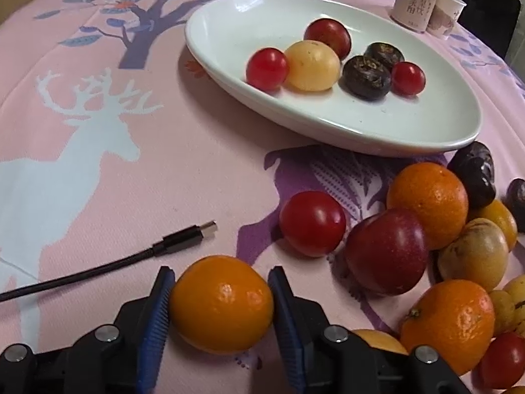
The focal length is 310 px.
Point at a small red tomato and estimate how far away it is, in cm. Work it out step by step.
Position in the image: (312, 219)
Edges: (289, 198), (336, 246)
Apparent span = √((336 − 289)² + (246 − 198)²) = 67 px
Real span ≈ 3.0 cm
Depth = focal length × real span ÷ apparent span = 310 × 3.0 ÷ 67 = 13.9 cm
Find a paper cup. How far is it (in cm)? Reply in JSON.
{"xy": [446, 12], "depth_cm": 33.9}
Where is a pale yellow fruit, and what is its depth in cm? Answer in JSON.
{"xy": [315, 67], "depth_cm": 18.9}
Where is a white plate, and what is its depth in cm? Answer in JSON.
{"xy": [228, 28], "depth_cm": 24.9}
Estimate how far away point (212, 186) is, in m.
0.16
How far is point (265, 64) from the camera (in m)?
0.18
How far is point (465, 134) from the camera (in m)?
0.16
